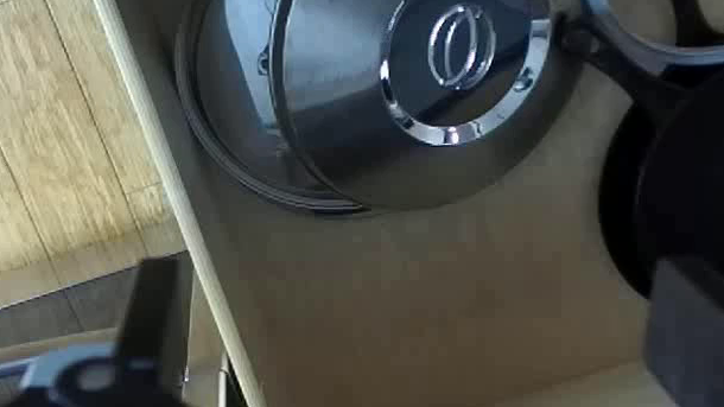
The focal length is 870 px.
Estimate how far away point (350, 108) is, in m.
0.630
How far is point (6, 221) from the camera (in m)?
1.286
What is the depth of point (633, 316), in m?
0.738
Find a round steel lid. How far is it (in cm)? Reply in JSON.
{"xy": [420, 71], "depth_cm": 62.8}
